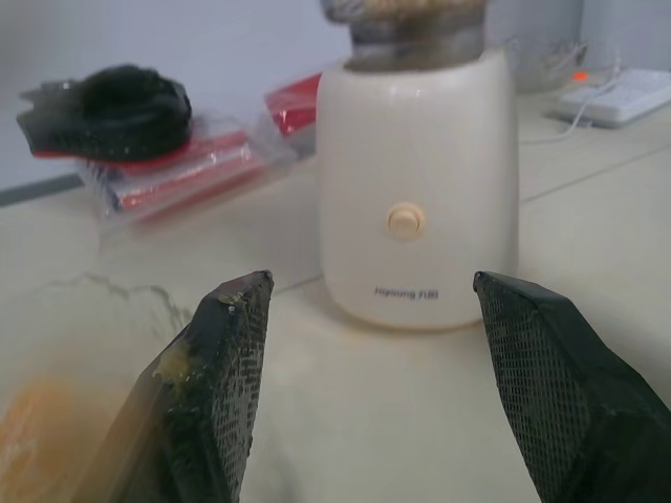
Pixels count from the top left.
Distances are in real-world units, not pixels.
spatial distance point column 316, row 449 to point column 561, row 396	14.8 cm
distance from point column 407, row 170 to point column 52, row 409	21.5 cm
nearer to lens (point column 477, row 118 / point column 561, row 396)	Point column 561, row 396
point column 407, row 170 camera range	21.0 cm
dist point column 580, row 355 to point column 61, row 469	21.8 cm
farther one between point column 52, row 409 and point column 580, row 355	Point column 52, row 409
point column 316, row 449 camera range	18.9 cm
